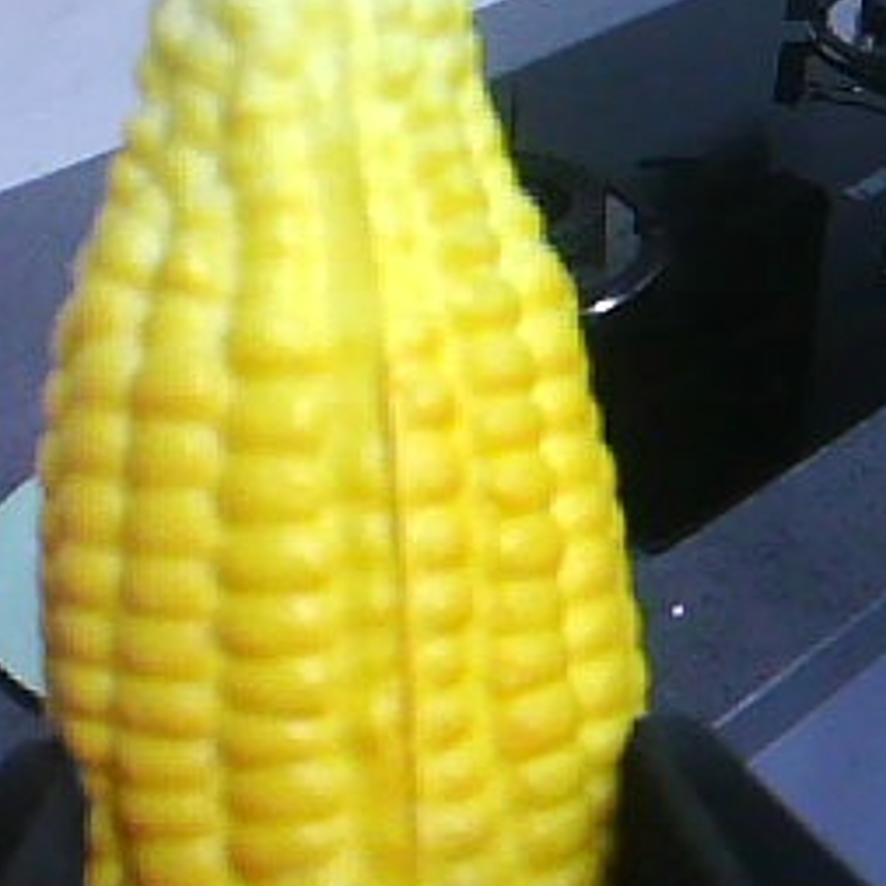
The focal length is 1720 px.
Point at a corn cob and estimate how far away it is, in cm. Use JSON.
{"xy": [344, 670], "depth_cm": 10.5}
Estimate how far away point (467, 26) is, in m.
0.11
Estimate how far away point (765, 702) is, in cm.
70.0
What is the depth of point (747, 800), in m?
0.10
